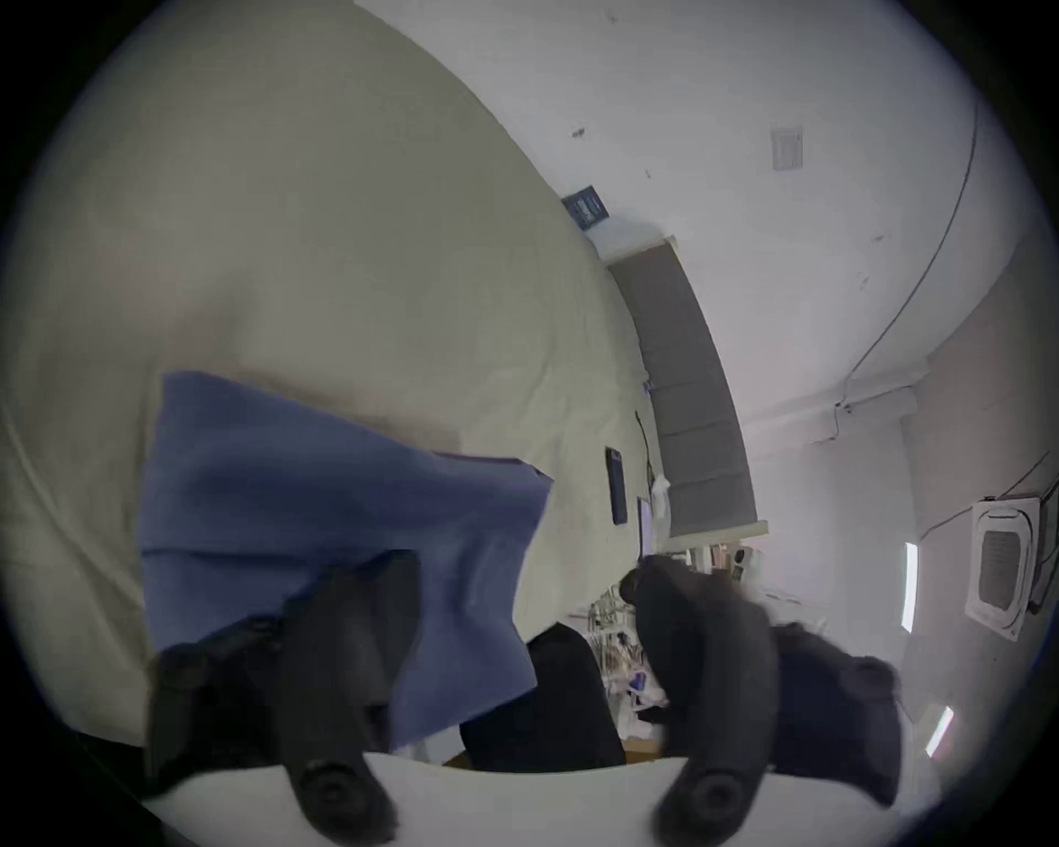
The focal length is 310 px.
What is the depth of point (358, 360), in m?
0.19
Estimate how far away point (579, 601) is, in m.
0.38
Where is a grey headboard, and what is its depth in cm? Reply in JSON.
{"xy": [700, 439], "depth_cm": 89.3}
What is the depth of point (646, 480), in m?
0.81
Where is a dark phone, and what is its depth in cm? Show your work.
Position in the image: (615, 475)
Edge pixels: (612, 448), (621, 524)
Span in the image = √((621 - 612)² + (524 - 448)²) = 77 px
Actual span ≈ 15.0 cm
Depth = focal length · actual span / span in the image = 310 · 15.0 / 77 = 60.4 cm
